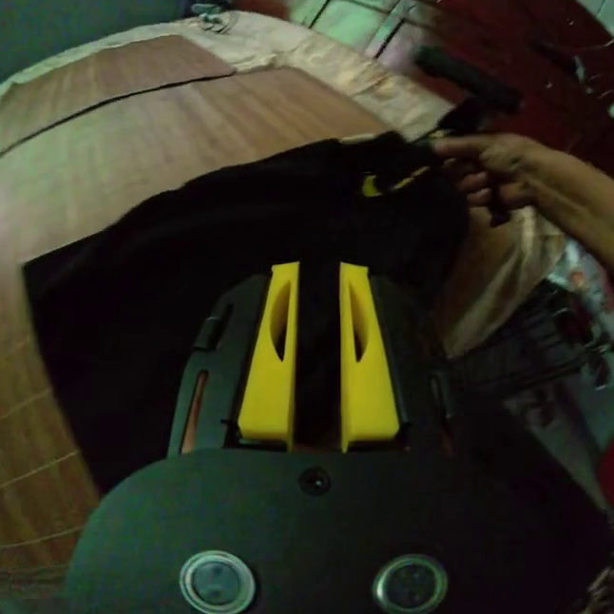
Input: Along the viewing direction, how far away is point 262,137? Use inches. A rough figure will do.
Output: 20 inches
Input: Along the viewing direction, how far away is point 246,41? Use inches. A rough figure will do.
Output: 31 inches
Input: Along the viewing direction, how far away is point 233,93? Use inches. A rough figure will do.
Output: 23 inches
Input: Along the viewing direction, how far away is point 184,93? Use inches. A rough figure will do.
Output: 22 inches
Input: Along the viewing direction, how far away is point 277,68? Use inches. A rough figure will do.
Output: 28 inches
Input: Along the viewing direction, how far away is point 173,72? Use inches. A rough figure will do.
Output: 24 inches
